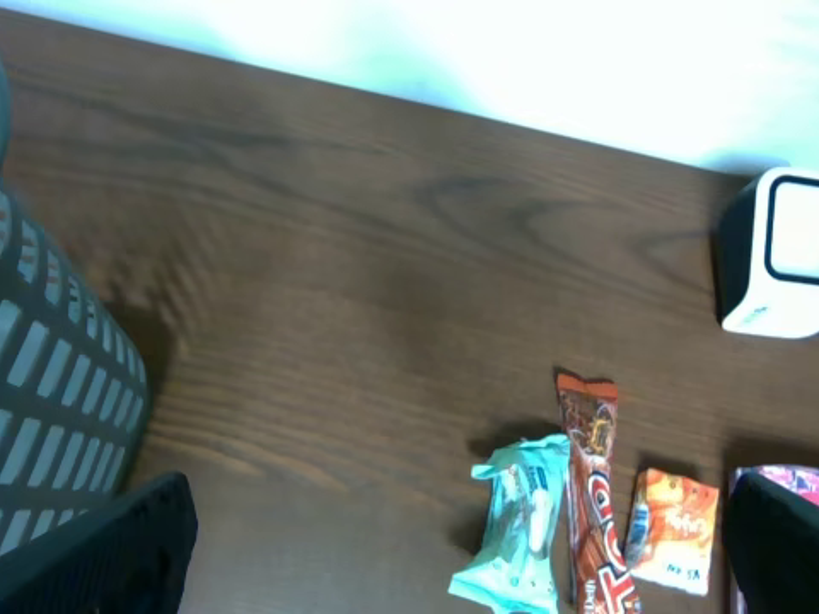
- the long red snack wrapper horizontal side vs hand: Right
- the grey slatted basket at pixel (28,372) left/right of gripper: Left
- gripper tip distance to the pale green packet: 29.2 cm
- in-hand camera vertical offset from the tool axis to the long red snack wrapper: 25.3 cm down
- fingers to the grey slatted basket forward along the gripper's pointing direction: 12.1 cm
- jaw tips to the long red snack wrapper forward along the gripper's pointing direction: 17.8 cm
